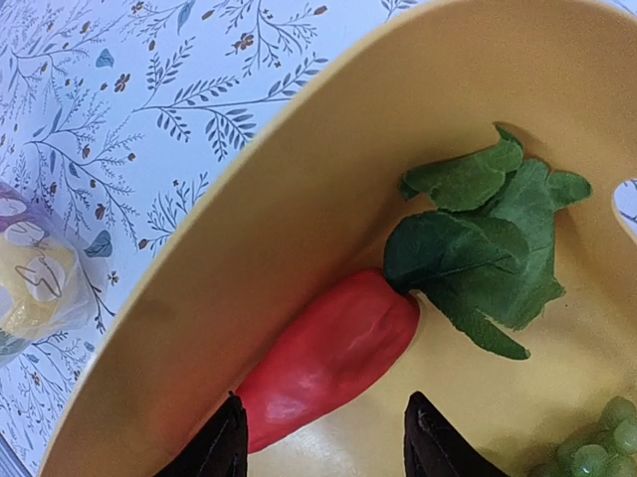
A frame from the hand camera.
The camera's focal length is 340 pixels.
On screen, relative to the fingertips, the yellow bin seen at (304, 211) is higher.
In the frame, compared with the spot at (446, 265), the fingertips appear lower.
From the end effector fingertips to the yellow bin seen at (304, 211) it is 6.2 cm.
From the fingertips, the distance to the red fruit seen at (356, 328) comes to 3.1 cm.
